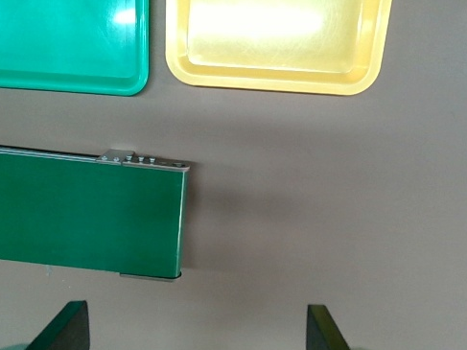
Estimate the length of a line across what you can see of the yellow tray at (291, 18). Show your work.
True size ≈ 26.4 cm
Opposite edges: (167, 18), (388, 20)
Size in pixels = √((388 − 167)² + (20 − 18)²) = 221 px
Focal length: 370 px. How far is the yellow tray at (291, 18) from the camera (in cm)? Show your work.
Distance from the camera = focal length × true size ÷ size in pixels = 370 × 26.4 ÷ 221 = 44.2 cm
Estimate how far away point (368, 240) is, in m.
0.54
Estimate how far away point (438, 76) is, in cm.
47.5
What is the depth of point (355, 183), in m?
0.52
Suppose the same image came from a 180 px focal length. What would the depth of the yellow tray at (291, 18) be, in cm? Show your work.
Distance from the camera = focal length × true size ÷ size in pixels = 180 × 26.4 ÷ 221 = 21.5 cm
